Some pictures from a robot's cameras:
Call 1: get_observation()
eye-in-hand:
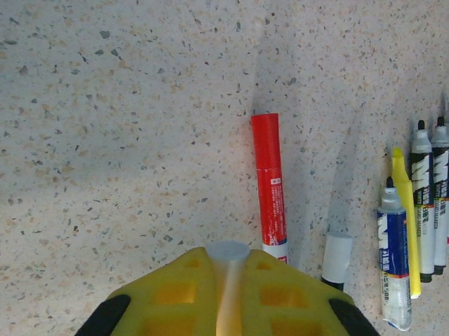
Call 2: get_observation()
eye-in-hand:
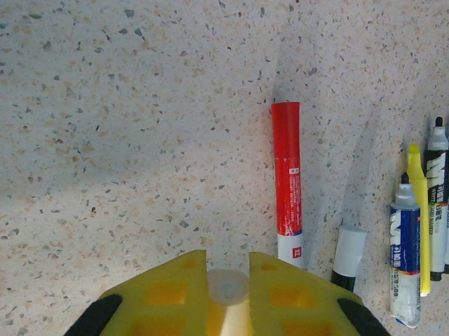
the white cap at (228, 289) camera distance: 8.8 centimetres
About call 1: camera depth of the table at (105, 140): 13.1 centimetres
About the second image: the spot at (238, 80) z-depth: 14.9 centimetres
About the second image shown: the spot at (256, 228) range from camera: 16.3 centimetres
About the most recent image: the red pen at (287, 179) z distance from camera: 15.2 centimetres
